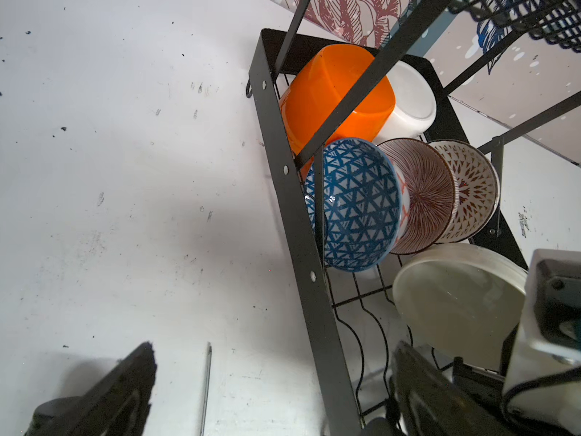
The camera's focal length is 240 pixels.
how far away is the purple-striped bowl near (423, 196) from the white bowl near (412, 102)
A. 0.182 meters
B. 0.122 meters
B.

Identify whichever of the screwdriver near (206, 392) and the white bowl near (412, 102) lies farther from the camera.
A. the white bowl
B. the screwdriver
A.

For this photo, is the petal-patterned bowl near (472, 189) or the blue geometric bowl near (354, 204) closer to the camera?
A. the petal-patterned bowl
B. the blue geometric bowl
B.

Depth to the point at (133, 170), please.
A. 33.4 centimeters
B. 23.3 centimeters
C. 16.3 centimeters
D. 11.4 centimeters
B.

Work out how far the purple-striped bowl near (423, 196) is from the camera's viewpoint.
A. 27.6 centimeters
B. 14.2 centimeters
A.

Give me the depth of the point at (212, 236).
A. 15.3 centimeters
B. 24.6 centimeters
B.

